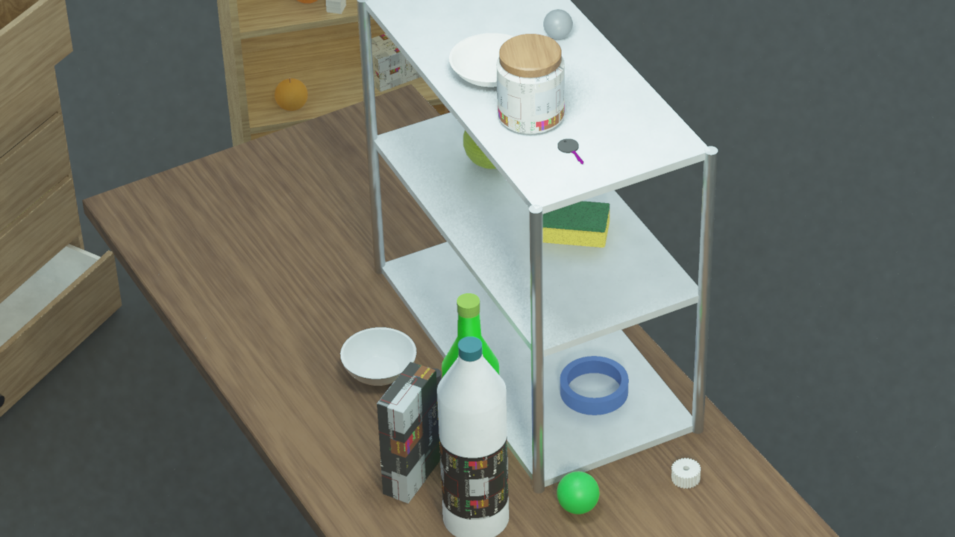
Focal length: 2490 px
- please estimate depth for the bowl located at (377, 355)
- Approx. 3.56m.
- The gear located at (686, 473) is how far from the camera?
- Approx. 3.35m.
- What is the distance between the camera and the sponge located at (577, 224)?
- Approx. 3.34m.
